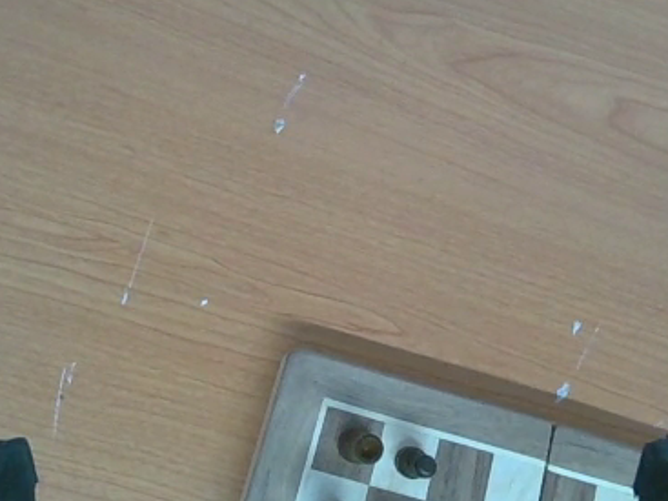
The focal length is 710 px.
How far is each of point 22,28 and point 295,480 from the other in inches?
10.89

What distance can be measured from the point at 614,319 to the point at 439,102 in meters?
0.163

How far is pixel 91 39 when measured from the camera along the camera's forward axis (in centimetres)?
38.6

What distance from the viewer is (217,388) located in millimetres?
365

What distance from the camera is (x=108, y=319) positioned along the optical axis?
1.181 feet

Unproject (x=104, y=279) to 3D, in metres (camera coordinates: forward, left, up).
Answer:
(0.363, 0.117, -0.015)

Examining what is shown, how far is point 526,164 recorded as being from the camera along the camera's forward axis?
425mm

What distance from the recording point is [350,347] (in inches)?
15.08

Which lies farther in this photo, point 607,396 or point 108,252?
point 607,396

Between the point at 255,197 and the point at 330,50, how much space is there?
0.101 metres

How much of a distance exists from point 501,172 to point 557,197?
38 millimetres

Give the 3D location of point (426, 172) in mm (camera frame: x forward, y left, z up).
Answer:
(411, -54, 45)

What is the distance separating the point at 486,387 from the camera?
0.394 metres

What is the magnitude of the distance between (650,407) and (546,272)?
97 mm

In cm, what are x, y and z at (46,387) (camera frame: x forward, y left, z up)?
(34.8, 14.0, -6.7)

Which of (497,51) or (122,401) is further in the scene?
(497,51)

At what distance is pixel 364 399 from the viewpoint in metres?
0.355

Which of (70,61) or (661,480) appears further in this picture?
(70,61)

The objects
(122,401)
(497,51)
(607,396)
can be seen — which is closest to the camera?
(122,401)

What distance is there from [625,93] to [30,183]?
1.177 ft

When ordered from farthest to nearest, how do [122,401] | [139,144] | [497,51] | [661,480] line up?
[497,51] > [139,144] > [122,401] > [661,480]

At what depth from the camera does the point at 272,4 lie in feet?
1.350

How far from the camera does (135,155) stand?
378 millimetres
